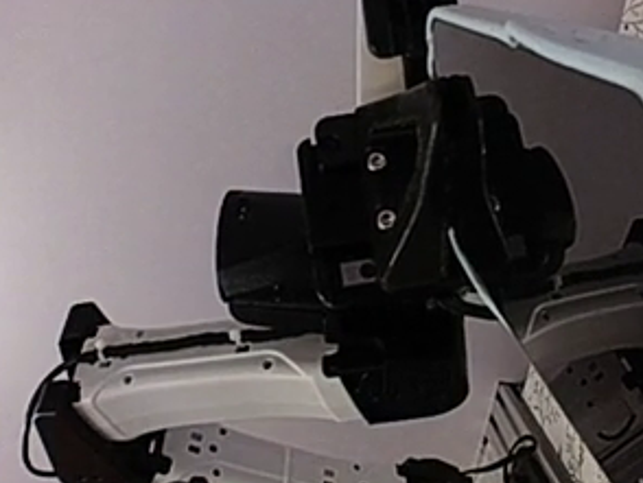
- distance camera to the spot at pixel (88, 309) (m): 0.493
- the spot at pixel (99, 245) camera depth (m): 0.759
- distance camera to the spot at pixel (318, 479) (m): 0.549
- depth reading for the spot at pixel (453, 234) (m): 0.225
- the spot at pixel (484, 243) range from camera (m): 0.218
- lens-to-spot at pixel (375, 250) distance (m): 0.252
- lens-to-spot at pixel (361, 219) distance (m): 0.272
